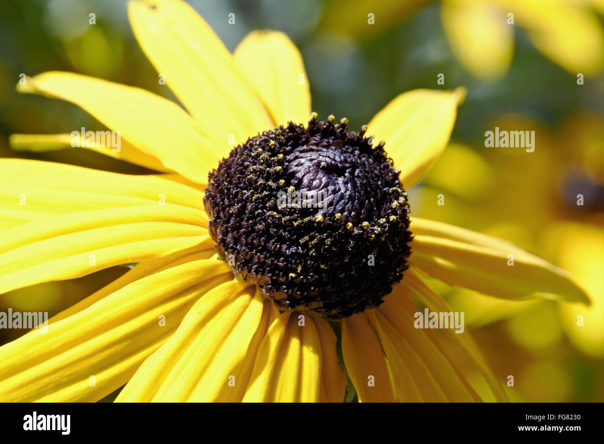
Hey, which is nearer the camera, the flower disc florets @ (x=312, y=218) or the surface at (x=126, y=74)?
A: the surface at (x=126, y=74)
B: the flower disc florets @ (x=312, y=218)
B
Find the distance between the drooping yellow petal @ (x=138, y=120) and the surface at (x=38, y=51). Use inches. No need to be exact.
1 inch
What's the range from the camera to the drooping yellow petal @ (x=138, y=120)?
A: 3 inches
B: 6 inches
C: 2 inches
A
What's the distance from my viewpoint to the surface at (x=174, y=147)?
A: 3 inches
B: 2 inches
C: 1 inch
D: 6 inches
A
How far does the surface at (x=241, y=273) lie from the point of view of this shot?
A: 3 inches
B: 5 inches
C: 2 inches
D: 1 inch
A
